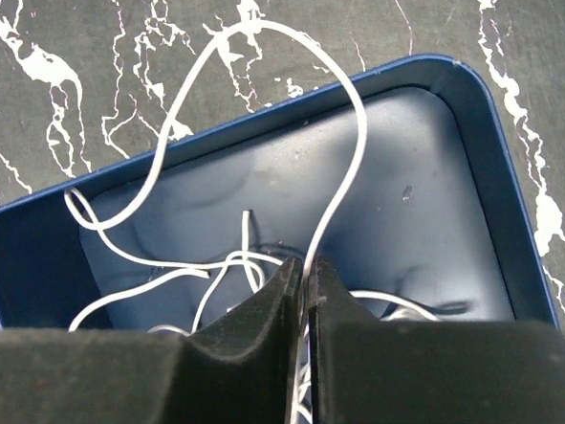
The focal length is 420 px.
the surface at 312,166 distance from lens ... 184 millimeters
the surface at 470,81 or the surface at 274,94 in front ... the surface at 470,81
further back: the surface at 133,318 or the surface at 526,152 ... the surface at 133,318
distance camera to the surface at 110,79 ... 201 millimeters
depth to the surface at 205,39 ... 191 millimeters
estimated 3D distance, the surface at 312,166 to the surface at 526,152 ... 93 millimeters
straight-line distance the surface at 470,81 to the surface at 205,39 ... 121 millimeters
